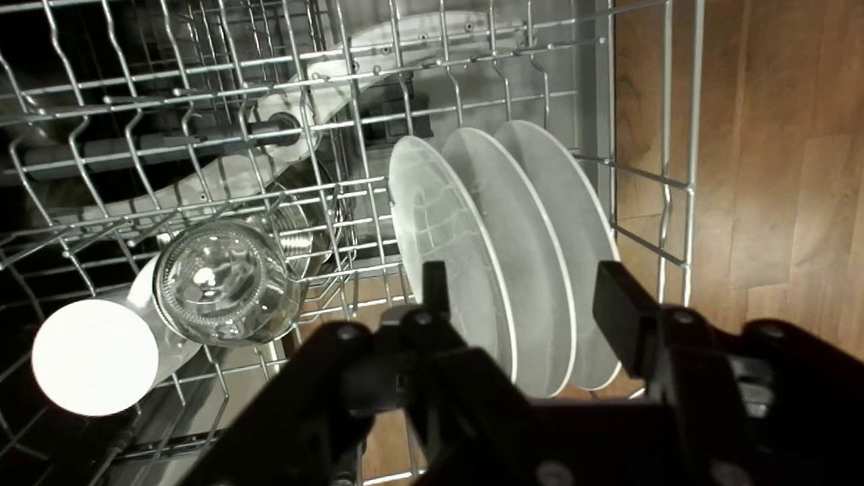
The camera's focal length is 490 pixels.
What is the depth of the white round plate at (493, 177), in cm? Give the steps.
True size ≈ 16.8 cm
Edge pixels: (478, 130), (562, 388)
Size in pixels = √((562 − 478)² + (388 − 130)²) = 271 px
Depth = focal length × true size ÷ size in pixels = 490 × 16.8 ÷ 271 = 30.4 cm
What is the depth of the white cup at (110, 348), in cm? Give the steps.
True size ≈ 7.8 cm
Edge pixels: (84, 300), (138, 399)
Size in pixels = √((138 − 84)² + (399 − 300)²) = 113 px
Depth = focal length × true size ÷ size in pixels = 490 × 7.8 ÷ 113 = 33.8 cm
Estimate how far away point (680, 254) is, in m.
1.143
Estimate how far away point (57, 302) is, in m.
0.435
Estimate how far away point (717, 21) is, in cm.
99.9
